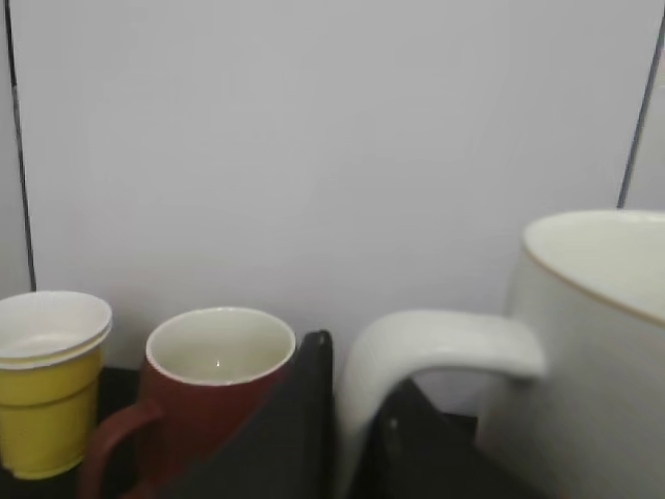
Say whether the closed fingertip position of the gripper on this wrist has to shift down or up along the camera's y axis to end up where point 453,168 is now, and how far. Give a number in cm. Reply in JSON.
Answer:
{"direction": "up", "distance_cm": 7.3}

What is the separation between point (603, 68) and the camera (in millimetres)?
311

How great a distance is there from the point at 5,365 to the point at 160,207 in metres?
0.149

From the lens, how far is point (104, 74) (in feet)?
1.111

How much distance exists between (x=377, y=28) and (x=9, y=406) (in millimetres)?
286

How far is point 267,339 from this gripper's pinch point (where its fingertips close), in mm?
202

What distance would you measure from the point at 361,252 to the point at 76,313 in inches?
7.25

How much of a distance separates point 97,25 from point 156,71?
4.5cm

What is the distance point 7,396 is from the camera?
0.807ft

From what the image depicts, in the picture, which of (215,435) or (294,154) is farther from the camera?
(294,154)

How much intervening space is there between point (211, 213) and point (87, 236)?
9.4cm

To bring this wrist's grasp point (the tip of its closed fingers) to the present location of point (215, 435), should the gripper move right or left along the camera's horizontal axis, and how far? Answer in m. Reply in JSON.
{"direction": "left", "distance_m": 0.057}

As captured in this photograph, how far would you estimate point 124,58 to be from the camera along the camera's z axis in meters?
0.334

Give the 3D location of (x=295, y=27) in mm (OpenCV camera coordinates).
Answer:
(-23, -127, 318)

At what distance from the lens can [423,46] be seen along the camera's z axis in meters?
0.315

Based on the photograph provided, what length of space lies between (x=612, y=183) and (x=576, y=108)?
0.055 m

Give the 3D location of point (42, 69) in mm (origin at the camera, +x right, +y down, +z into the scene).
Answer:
(-191, -108, 340)

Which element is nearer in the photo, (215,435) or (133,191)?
(215,435)

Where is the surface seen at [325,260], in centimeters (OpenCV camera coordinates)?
(-0.5, 2.0, 36.7)

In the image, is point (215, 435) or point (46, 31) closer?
point (215, 435)

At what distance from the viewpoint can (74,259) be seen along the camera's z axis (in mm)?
380

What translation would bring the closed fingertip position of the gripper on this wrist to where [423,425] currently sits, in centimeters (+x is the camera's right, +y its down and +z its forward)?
(1.2, -0.2, -4.2)

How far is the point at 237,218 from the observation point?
0.363 meters

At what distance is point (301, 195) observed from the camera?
13.86 inches

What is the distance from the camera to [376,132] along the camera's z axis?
1.091 ft
